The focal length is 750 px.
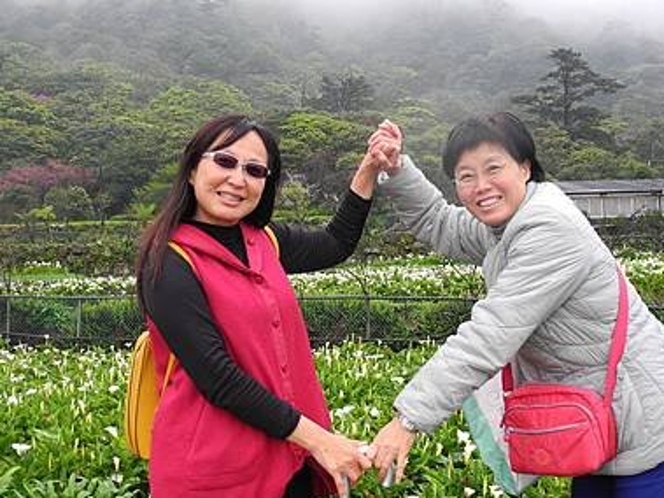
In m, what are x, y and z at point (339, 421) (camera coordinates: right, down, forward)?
(0.04, 0.99, 4.34)

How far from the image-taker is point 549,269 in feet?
5.40

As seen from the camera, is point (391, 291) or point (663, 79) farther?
point (663, 79)

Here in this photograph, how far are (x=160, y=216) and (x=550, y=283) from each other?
913 millimetres

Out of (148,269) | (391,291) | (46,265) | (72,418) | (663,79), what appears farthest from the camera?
(663,79)

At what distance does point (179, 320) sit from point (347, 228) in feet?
2.44

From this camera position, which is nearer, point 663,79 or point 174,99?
point 174,99

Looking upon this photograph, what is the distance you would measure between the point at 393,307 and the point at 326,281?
138 inches

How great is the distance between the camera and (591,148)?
37.7 metres

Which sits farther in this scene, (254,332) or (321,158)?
(321,158)

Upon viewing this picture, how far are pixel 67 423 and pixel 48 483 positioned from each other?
111 centimetres

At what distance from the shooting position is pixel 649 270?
1235cm

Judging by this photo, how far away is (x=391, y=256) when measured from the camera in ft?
60.3

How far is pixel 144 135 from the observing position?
129ft

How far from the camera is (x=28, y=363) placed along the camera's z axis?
7.33 m

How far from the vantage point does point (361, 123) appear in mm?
41315

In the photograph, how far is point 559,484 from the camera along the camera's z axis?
3359mm

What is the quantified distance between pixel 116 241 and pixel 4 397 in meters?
17.5

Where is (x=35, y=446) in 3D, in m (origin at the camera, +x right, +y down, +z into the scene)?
(-1.48, 0.98, 3.70)

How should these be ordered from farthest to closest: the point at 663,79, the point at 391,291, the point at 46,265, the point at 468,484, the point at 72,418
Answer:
1. the point at 663,79
2. the point at 46,265
3. the point at 391,291
4. the point at 72,418
5. the point at 468,484

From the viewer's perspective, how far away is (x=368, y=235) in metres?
18.9

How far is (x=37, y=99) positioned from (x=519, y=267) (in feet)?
170

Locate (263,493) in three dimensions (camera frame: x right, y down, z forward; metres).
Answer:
(-0.15, 0.55, 1.68)
